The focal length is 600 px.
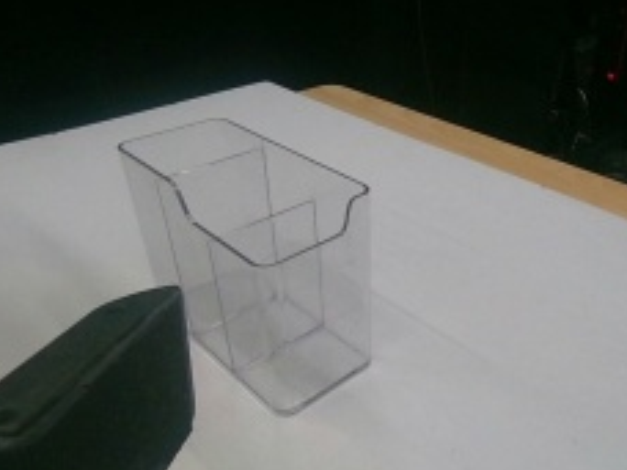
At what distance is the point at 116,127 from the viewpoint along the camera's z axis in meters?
0.650

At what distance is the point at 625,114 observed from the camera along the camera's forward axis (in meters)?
2.022

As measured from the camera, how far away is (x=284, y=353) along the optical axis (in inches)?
10.47

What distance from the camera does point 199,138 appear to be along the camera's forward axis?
1.116 ft

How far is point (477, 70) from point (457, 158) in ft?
3.906

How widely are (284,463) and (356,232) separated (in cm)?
10.6

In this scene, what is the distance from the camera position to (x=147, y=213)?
317 millimetres

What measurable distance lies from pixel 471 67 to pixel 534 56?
0.182 m

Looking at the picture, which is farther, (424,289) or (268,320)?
(424,289)

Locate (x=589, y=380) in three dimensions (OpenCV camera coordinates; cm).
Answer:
(14.2, 7.5, 28.8)

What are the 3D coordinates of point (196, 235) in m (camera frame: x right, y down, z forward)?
(-0.050, 0.000, 0.273)

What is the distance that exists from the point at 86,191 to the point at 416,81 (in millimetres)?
1323

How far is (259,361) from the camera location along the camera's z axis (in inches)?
10.78

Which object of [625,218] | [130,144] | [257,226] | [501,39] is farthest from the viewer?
[501,39]

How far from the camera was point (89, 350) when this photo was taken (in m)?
0.072

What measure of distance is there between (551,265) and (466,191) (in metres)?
0.119

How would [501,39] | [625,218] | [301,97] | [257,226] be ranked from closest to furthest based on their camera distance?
[257,226], [625,218], [301,97], [501,39]

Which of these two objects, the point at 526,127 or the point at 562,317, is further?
the point at 526,127

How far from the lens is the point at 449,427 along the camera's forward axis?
0.270m

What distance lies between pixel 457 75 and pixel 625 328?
144.8 cm

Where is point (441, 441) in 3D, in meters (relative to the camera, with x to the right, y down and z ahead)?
(0.059, 0.094, 0.263)

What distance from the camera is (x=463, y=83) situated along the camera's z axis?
1663 millimetres
